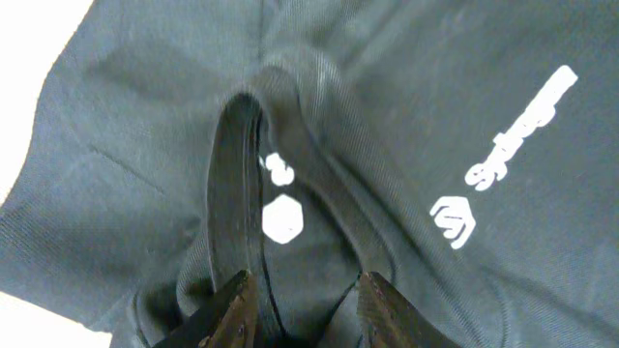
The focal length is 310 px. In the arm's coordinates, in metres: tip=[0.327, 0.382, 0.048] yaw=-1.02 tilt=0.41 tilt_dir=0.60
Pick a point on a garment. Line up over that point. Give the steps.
Garment: pixel (377, 87)
Where the gripper would land: (308, 252)
Offset right in the image ≈ 0.031 m
Offset up in the image ≈ 0.074 m
Image right, in the arm's axes = (cos(yaw), sin(yaw)) = (cos(-1.02), sin(-1.02)) = (0.523, -0.852)
Image up, in the arm's axes = (-sin(yaw), cos(yaw)) = (0.852, 0.523)
Move = offset right × image right + offset up × image up = 0.031 × (0.523, -0.852) + 0.074 × (0.852, 0.523) = (0.079, 0.012) m
Target = tip + move = (0.327, 0.382) + (0.079, 0.012) = (0.406, 0.394) m
Distance to move = √(0.079² + 0.012²) = 0.080 m
Lined up already (within 0.02 m)? 0.080 ≥ 0.02, so no
